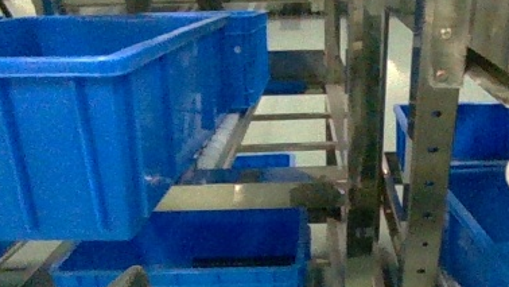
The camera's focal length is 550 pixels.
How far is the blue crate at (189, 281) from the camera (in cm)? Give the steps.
True size ≈ 41.2 cm
Endpoints: (56, 285), (303, 279)
Size in the image = √((303 - 56)² + (285 - 279)²) = 247 px
Distance = focal length × true size / size in the image = 550 × 41.2 / 247 = 91.7 cm
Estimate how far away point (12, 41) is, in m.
0.863
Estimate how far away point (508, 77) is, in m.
0.546
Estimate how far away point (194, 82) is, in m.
0.721
